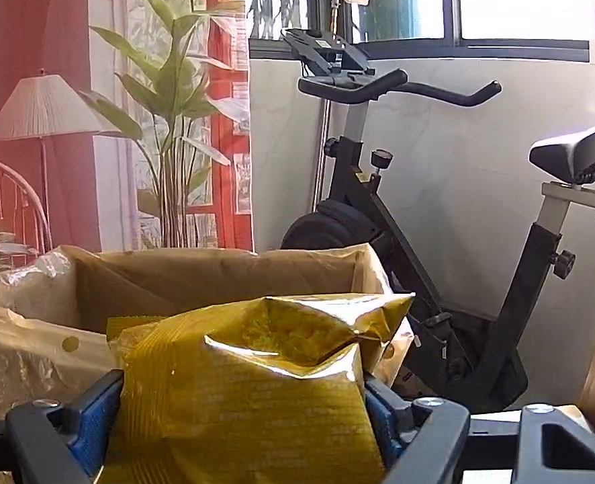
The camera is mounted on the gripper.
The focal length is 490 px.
Prompt: If you stretched a string from point (35, 222) straight to point (454, 11), how long would it be?
1: 130 cm
2: 44 cm
3: 26 cm
4: 76 cm
Response: 1: 130 cm

Prompt: Depth estimate for point (35, 222), please.
1: 89 cm
2: 139 cm
Response: 1: 89 cm

Prompt: From this vantage point, how far off is point (225, 144)?
1: 53 cm
2: 114 cm
3: 24 cm
Response: 2: 114 cm

Prompt: How far back from the lens is point (252, 64)?
1: 322 cm
2: 148 cm
Response: 2: 148 cm

Prompt: Say how far point (252, 64) is from point (500, 301).
1: 100 cm
2: 184 cm
Response: 1: 100 cm

Prompt: Work out how far point (500, 301) is from the camera's viewpoint.
1: 258 cm
2: 518 cm
3: 128 cm
4: 1040 cm
Response: 3: 128 cm

Prompt: Point (131, 424) or point (428, 80), which one's closer?
1: point (428, 80)
2: point (131, 424)
Response: 2: point (131, 424)

